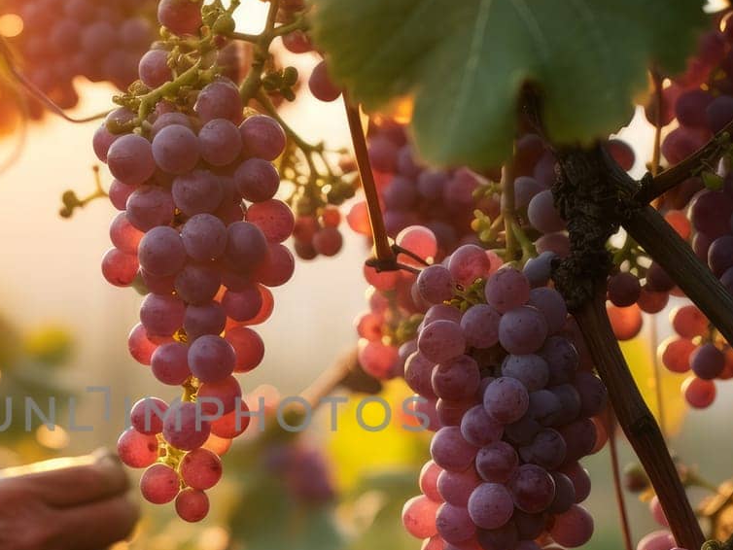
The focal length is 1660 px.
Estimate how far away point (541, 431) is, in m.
0.71
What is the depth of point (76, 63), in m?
1.02
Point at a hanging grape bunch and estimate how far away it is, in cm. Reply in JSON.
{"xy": [503, 459], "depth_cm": 70.3}
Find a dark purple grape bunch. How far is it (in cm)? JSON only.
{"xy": [191, 254], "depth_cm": 69.5}
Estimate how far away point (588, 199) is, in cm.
68.8
